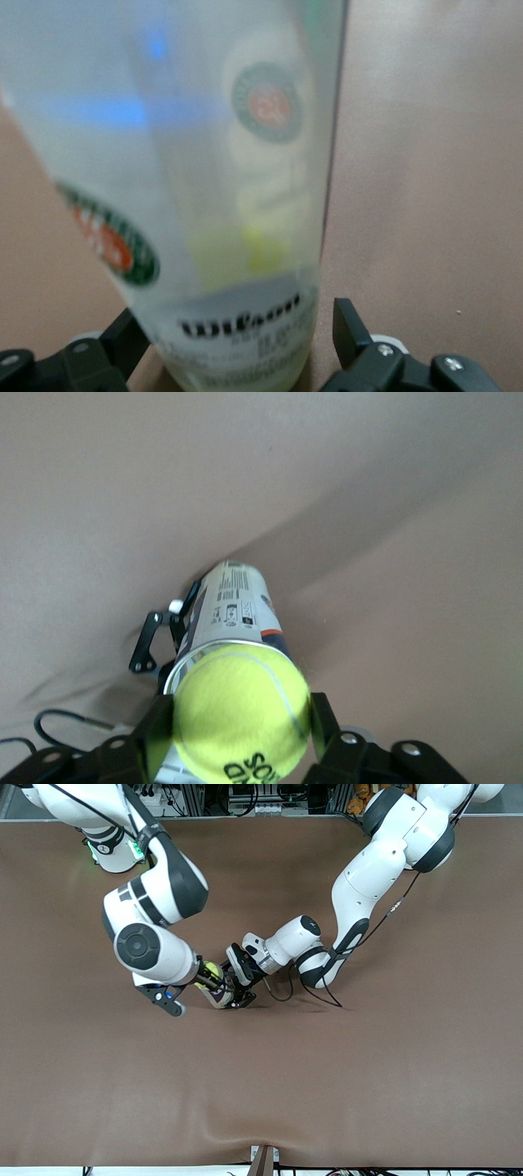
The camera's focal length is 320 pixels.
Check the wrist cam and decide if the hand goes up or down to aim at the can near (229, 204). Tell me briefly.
Head up to aim at the can near (229, 204).
